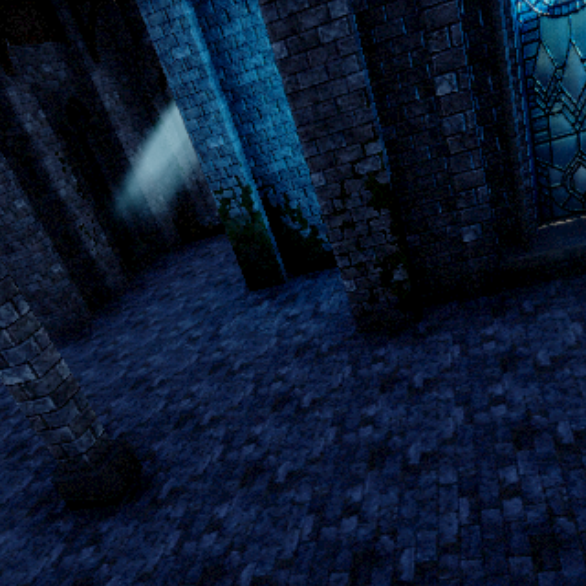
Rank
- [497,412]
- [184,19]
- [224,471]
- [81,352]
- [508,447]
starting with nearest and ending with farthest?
[508,447] → [497,412] → [224,471] → [184,19] → [81,352]

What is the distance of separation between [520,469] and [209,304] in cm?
878

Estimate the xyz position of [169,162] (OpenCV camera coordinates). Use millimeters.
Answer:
(-4059, -4147, 21368)

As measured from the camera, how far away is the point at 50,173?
14951 millimetres

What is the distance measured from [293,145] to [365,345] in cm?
476

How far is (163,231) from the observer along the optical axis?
19325 millimetres

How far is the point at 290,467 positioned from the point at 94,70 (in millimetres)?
15019

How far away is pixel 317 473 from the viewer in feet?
20.0

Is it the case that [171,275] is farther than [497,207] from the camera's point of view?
Yes

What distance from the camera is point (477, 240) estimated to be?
28.1ft

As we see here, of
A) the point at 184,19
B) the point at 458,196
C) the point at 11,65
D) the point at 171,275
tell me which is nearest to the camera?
the point at 458,196

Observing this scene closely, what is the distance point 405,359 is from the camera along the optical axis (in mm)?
7804

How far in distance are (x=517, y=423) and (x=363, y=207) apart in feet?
12.4

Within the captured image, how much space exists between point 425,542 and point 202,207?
18930 mm

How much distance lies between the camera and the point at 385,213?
27.1 ft

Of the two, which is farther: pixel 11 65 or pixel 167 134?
pixel 167 134

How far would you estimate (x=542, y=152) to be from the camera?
8386 millimetres

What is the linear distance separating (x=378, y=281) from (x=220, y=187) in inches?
183

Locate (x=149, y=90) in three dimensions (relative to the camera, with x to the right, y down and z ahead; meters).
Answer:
(-4.48, -6.18, 20.81)

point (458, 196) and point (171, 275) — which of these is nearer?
point (458, 196)

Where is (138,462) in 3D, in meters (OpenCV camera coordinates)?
(-1.95, 2.18, 7.33)

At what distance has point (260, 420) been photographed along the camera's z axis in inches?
298

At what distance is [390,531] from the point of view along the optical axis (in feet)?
16.1
